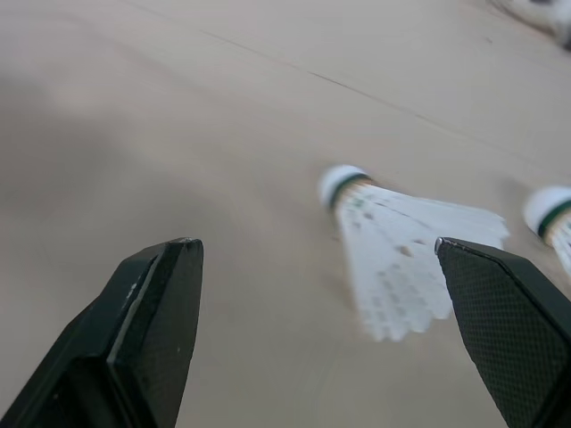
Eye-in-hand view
Can you estimate how far the spot at pixel (345,312) is from the spot at pixel (515,309) (mm)?
73 millimeters
The spot at pixel (523,351) is how far from the camera (mm)?
65 millimeters
Estimate the true distance between the spot at pixel (548,254) and the spot at pixel (353,288). Give it in mm.
93 millimeters
Is the spot at pixel (515,309) or is the spot at pixel (345,312) the farther one from the camera?
the spot at pixel (345,312)
How far does the camera sit from the spot at pixel (336,100) (mm)?
222 millimeters
What's the distance to the spot at pixel (353,288) from the camera position (mm)?
142 millimeters
What's the distance from my viewpoint to the spot at pixel (548,254) (mm)?
155 millimeters
Depth reading at the spot at pixel (489,342) (mm)?
75 millimeters
